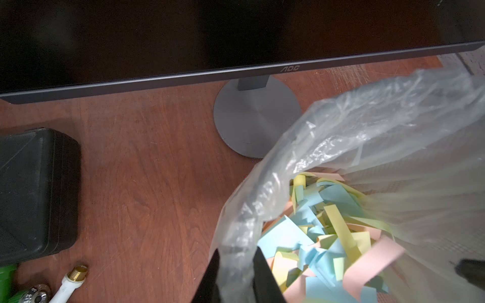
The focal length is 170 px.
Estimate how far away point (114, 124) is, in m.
0.34
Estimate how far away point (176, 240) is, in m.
0.30
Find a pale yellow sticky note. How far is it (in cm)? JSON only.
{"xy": [349, 244], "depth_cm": 16.5}
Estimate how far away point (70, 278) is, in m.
0.26
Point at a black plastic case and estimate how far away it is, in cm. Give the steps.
Location: (39, 154)
Opposite edges: (40, 128), (40, 257)
Apparent size = 257 - 128 = 129 px
True size: about 17.6 cm
Depth = focal length * true size / apparent size = 170 * 17.6 / 129 = 23.2 cm
